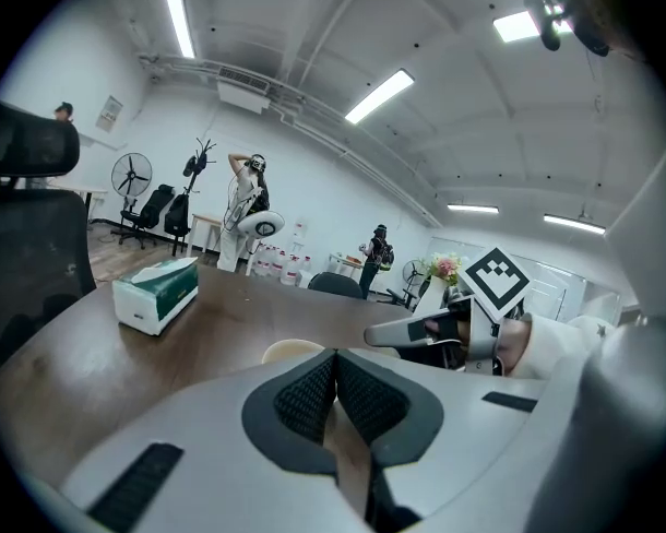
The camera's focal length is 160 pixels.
> Find a bowl and give the pixel.
(293, 348)
> please estimate depth for the surface at (314, 115)
Approximately 2.45 metres.
> Judging by depth only, is the surface at (265, 255) nearer to the viewer than the surface at (450, 201)?
Yes.
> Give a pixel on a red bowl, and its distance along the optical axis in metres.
Red bowl not visible.
